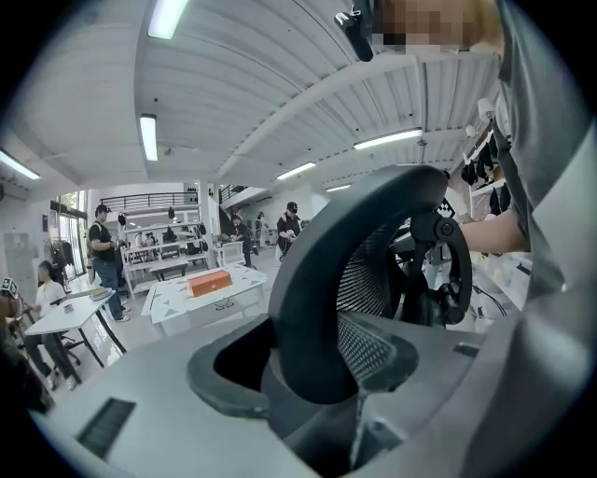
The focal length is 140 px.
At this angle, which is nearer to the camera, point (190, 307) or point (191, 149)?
point (190, 307)

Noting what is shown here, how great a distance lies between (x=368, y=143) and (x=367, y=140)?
0.196ft

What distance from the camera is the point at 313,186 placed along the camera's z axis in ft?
16.401

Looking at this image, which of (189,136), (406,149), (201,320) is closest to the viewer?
(201,320)

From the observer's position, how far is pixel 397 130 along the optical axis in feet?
6.521

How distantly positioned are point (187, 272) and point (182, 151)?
2.944m

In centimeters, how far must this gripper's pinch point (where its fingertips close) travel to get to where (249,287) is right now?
82.1

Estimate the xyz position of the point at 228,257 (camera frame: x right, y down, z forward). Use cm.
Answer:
(-154.7, 33.8, 281.1)

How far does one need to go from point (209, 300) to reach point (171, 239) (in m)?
3.276

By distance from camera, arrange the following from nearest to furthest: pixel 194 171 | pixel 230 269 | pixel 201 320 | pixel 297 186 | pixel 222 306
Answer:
pixel 201 320 < pixel 222 306 < pixel 230 269 < pixel 194 171 < pixel 297 186

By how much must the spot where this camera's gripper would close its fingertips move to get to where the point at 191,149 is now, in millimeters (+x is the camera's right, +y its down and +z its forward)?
(-1922, -1669, 1744)

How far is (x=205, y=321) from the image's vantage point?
0.747 metres

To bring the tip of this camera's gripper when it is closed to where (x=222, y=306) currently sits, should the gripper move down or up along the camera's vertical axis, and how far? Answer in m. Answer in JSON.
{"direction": "down", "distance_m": 0.430}

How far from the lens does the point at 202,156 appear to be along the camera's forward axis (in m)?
2.537

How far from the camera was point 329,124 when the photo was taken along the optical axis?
2.061 metres

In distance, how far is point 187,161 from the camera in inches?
101.58

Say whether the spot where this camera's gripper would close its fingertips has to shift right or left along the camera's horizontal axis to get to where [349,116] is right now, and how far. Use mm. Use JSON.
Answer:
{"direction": "right", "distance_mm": 800}

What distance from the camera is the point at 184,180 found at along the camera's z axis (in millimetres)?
2970

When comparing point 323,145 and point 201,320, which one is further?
point 323,145

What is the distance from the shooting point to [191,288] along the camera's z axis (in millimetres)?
647

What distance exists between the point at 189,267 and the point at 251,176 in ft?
11.212

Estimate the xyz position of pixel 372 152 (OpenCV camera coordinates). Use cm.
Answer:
(185.0, -228.2, 303.5)

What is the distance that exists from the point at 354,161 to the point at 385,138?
195.8cm

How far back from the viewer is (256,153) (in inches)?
113.86

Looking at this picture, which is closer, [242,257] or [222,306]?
[222,306]

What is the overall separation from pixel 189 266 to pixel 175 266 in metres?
2.016

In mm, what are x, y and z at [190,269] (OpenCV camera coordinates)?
(-3090, 787, 3351)
